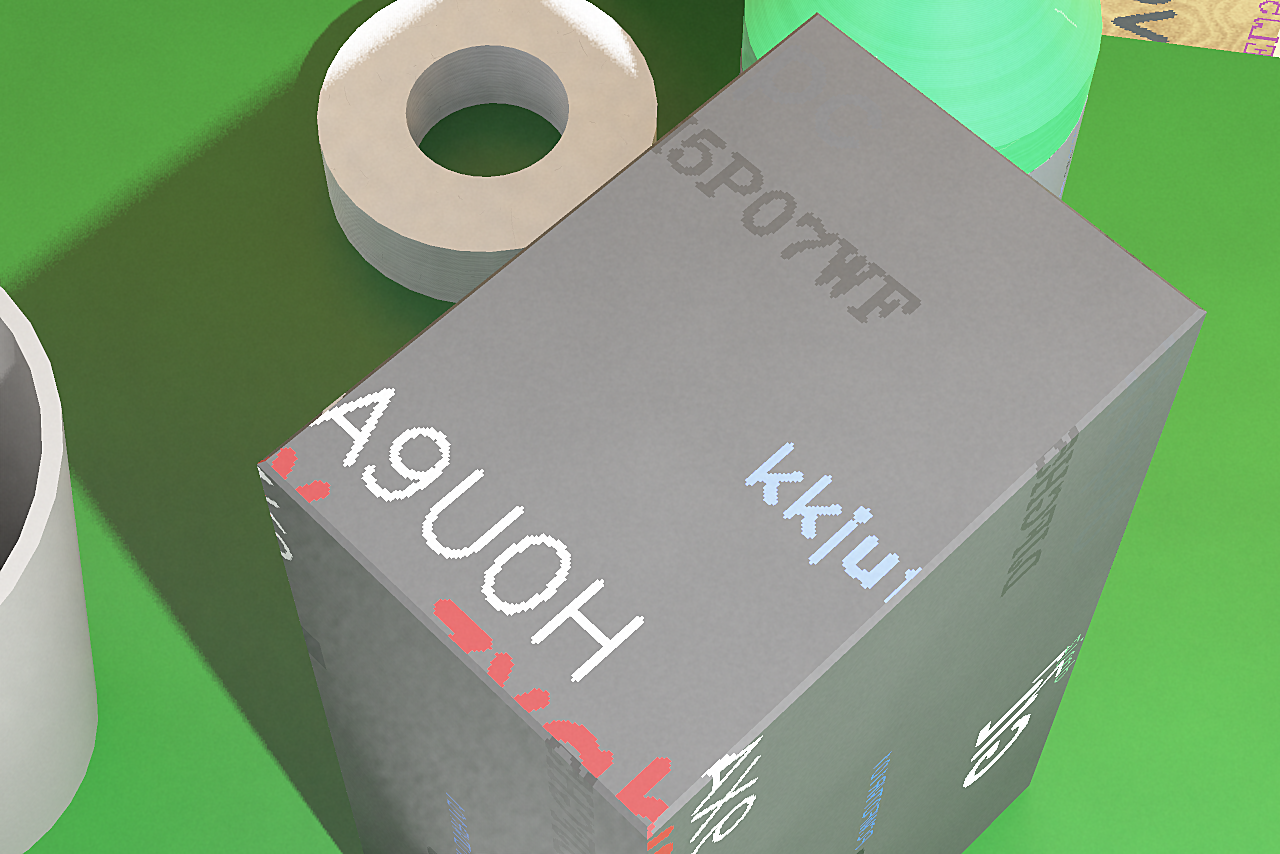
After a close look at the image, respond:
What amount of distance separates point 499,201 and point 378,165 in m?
0.025

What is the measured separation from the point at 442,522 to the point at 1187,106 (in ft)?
0.898

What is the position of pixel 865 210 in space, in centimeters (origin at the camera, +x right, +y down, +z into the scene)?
(2.8, -2.7, 30.8)

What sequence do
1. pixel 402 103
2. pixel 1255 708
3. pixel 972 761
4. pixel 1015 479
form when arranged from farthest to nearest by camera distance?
pixel 402 103 > pixel 1255 708 > pixel 972 761 > pixel 1015 479

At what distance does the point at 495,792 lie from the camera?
1.011ft

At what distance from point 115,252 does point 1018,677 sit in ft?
0.712

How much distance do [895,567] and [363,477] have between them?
6.2cm

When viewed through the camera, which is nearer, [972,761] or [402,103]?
[972,761]

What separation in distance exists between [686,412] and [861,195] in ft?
0.125

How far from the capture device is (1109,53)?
51.9cm

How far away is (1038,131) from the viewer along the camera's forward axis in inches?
15.77

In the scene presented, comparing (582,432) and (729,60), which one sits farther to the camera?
(729,60)

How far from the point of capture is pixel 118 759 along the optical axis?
1.446 ft

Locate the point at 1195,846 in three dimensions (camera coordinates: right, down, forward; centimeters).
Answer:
(9.7, 7.3, 43.3)

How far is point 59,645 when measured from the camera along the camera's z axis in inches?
15.20

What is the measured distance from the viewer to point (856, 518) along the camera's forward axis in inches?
11.31

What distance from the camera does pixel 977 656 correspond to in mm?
334

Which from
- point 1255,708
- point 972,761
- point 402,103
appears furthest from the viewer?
point 402,103

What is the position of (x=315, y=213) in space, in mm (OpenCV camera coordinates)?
(-65, -43, 498)

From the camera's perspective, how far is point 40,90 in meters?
0.513

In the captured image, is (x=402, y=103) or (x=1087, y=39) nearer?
(x=1087, y=39)

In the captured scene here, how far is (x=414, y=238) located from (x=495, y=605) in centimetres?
20.1

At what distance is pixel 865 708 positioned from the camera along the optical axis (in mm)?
305
